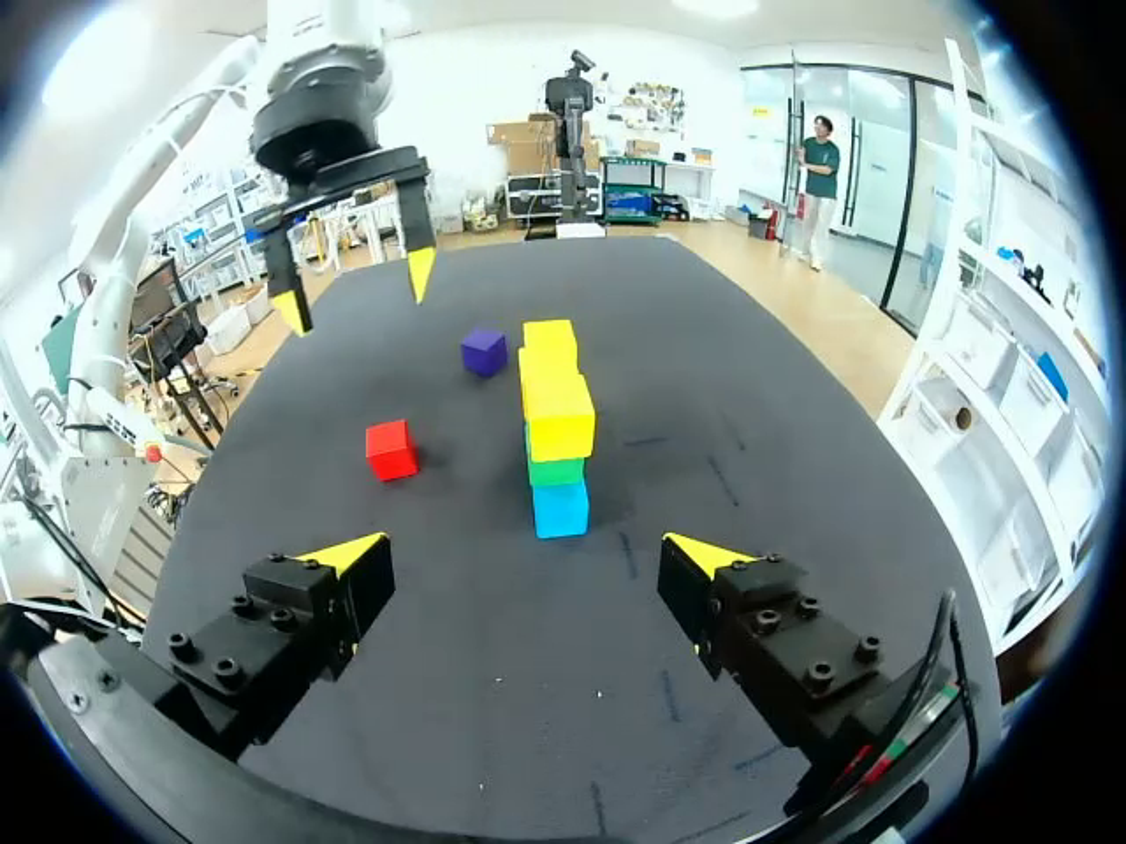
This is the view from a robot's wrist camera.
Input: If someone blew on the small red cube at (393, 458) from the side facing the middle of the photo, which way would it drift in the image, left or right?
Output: left
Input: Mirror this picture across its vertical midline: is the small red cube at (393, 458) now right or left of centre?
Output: right
